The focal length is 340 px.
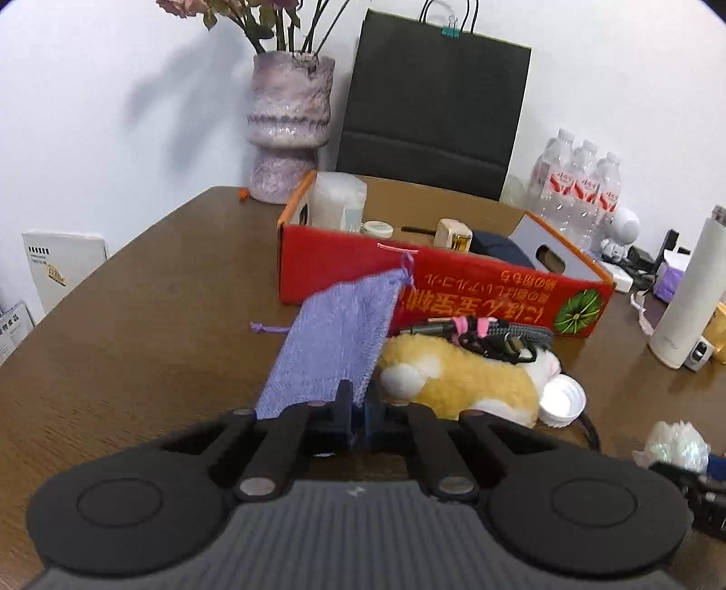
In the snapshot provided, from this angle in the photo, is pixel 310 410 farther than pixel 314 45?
No

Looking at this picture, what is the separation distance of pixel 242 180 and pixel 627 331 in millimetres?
682

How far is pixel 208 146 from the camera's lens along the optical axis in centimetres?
55.3

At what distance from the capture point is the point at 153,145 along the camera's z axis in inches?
21.49

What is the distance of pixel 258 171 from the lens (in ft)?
1.595

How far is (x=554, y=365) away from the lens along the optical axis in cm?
20.6

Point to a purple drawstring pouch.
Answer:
(336, 338)

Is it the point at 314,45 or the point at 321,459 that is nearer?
the point at 321,459

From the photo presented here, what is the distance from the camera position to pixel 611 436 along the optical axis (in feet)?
0.652

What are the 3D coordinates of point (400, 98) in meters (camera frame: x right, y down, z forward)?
(0.059, -0.290, 0.417)

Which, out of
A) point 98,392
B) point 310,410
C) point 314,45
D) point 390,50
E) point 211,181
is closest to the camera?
point 310,410

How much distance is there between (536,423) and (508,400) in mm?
89

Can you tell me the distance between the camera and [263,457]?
68 mm

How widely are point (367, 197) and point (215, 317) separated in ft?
0.918

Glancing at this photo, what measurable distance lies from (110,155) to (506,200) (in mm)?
823

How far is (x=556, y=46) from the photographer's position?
407 mm

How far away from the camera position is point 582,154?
1.634ft

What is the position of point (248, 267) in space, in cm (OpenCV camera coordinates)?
(-11.1, -3.6, 33.1)
